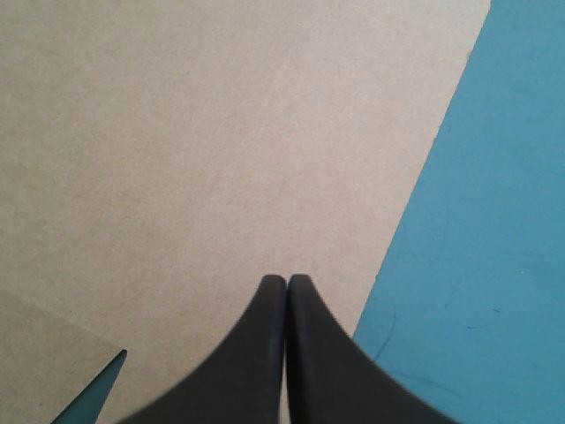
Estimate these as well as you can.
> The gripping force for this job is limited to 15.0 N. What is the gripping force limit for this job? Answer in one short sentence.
The gripping force limit is 15.0 N.
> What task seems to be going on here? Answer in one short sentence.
The exact task isn't clear, as the gripper is over a mostly bare surface and isn't visibly holding anything.
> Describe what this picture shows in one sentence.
A dark, pointed gripper reaches in from the bottom edge over a plain tan surface, with a flat blue area on the right and a dark teal pointed shape at the lower left.
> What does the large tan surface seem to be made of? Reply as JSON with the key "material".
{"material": "cardboard or brown paper"}
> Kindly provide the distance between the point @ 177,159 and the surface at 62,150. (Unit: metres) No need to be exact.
0.06 metres
